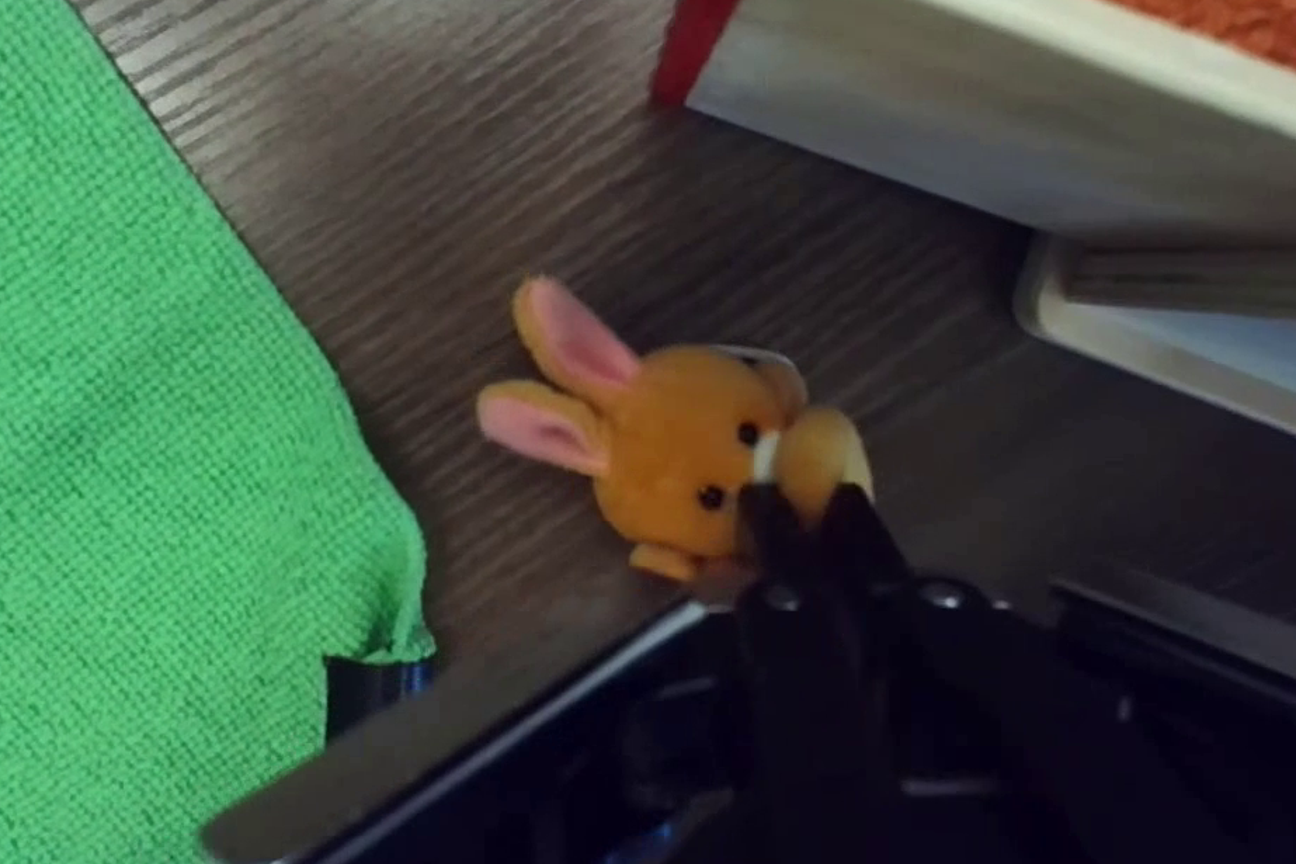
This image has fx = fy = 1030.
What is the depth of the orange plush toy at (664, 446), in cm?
17.4
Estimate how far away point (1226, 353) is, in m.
0.181
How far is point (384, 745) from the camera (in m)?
0.098
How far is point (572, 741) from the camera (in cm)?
10.3
